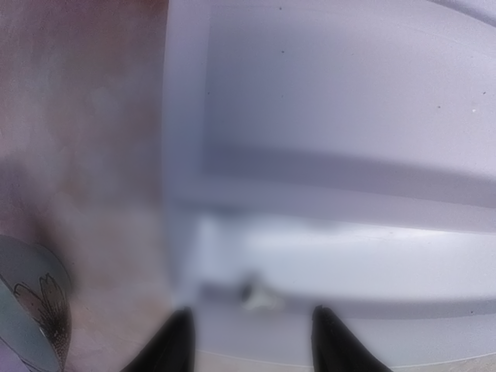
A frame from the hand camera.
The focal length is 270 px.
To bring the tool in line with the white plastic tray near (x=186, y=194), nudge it left.
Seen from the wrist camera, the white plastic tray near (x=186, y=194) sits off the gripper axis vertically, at 0.034 m up.
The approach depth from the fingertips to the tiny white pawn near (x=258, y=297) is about 0.034 m.
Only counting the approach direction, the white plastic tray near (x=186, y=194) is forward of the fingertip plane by 0.038 m.
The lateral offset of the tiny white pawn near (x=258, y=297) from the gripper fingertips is 0.004 m to the right.
